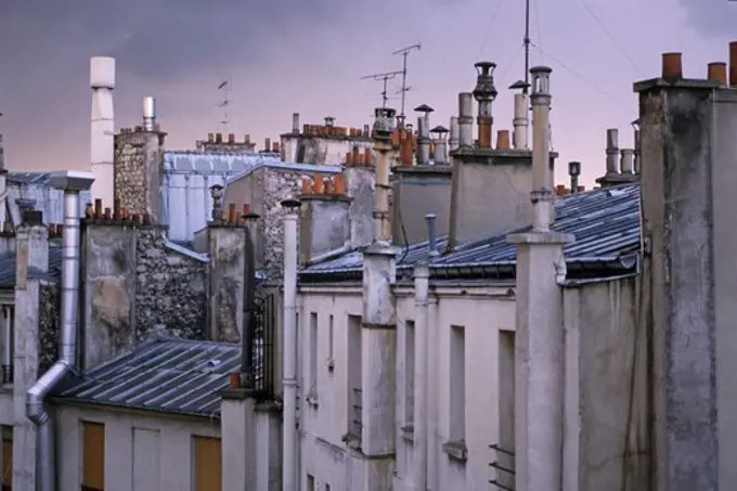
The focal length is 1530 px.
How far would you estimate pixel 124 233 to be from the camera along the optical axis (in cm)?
3419

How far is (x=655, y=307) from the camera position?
1367cm

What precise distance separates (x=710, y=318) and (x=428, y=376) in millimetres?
5181

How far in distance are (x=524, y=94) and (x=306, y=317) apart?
19.1ft

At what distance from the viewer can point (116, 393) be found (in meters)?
31.8

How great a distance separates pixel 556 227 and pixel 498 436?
349 cm

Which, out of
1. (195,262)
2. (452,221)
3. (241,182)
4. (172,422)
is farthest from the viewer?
(241,182)

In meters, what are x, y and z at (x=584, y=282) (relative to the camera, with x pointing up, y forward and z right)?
(-0.33, 13.65, 1.92)

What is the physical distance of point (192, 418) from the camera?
96.6 feet

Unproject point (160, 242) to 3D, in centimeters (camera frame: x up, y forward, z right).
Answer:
(7, 3516, -475)

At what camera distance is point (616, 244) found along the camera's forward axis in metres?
14.8

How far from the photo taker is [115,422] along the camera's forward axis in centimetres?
3180

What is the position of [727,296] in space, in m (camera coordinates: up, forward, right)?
(-0.46, 13.88, 3.25)

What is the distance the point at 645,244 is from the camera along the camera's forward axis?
45.3ft

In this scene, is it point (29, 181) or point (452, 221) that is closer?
point (452, 221)

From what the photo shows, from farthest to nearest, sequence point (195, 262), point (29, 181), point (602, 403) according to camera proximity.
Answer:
point (29, 181) → point (195, 262) → point (602, 403)

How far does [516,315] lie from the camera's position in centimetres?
1435

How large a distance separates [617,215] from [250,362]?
1118cm

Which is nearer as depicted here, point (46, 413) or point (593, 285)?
point (593, 285)

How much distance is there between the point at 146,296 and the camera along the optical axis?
34844mm

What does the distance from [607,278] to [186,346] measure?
21297mm

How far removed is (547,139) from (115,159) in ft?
114

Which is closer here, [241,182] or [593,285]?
[593,285]
